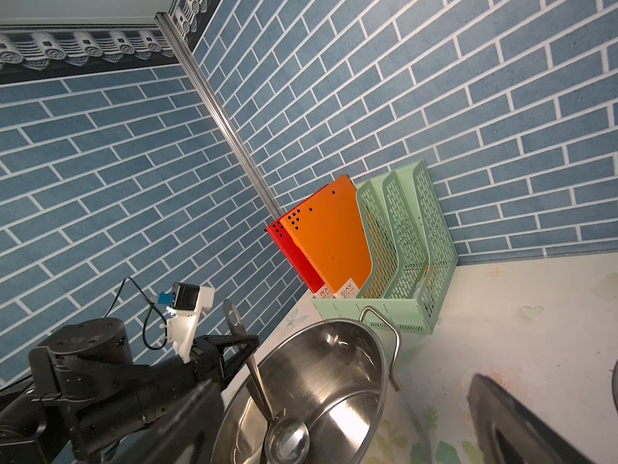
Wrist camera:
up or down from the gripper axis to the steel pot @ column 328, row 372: down
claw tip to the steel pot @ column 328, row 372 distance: 43.3 centimetres
